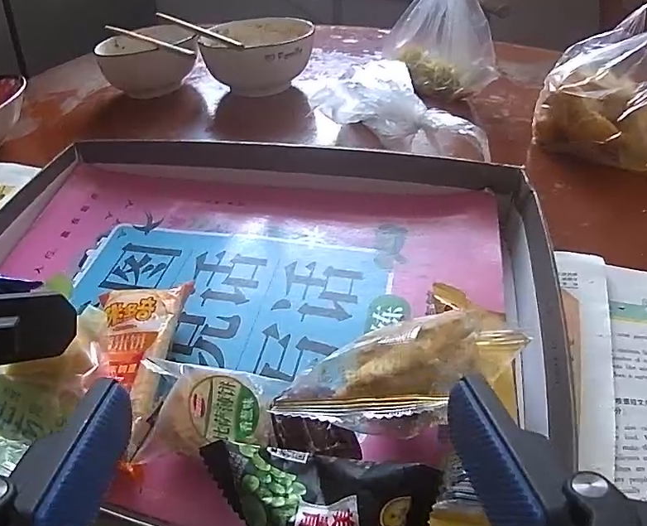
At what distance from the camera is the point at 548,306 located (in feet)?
0.674

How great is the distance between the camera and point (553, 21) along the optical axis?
1.086 meters

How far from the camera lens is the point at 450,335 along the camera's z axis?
158 millimetres

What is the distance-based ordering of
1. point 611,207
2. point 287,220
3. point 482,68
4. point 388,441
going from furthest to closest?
point 482,68
point 611,207
point 287,220
point 388,441

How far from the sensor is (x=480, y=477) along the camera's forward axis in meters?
0.093

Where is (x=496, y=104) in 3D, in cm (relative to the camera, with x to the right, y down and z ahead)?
(16.7, -14.9, 44.9)

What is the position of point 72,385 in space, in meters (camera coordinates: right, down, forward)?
(-0.088, 0.044, 0.160)

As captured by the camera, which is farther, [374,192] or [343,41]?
[343,41]

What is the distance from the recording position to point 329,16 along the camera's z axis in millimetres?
1215

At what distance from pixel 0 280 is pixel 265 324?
0.401 ft

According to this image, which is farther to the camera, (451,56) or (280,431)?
(451,56)

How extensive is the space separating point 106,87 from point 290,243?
1.300ft

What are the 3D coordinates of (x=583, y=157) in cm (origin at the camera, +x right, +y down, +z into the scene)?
(20.9, -8.2, 36.1)

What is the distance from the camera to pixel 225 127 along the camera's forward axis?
1.386 ft

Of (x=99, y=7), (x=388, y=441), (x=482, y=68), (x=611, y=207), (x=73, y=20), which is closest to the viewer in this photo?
(x=388, y=441)

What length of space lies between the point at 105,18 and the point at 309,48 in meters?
0.869

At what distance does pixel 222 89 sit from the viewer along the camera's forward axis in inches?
19.31

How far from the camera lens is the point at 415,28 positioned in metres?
0.446

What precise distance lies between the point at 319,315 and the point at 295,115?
0.249m

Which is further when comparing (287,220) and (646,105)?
(646,105)

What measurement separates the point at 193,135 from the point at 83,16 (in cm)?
82.8

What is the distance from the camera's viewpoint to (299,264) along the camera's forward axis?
10.36 inches

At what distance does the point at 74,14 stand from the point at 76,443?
3.743 feet
